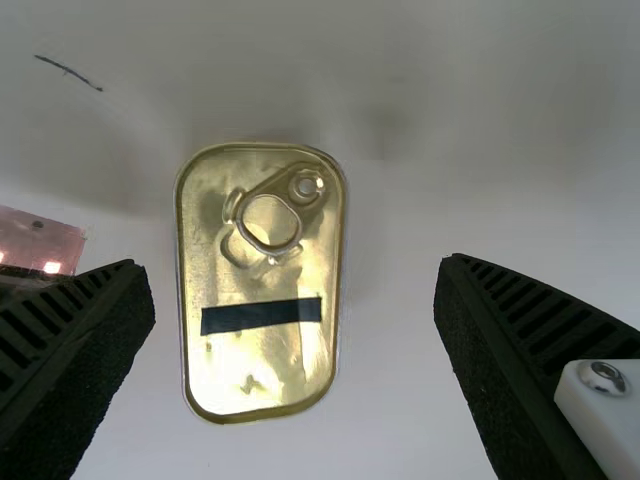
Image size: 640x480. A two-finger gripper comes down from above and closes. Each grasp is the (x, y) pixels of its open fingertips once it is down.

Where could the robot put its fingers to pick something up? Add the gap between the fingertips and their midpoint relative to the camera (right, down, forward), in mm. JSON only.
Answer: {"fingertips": [[162, 295], [347, 285]], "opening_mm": 90, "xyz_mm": [-28, 27, 189]}

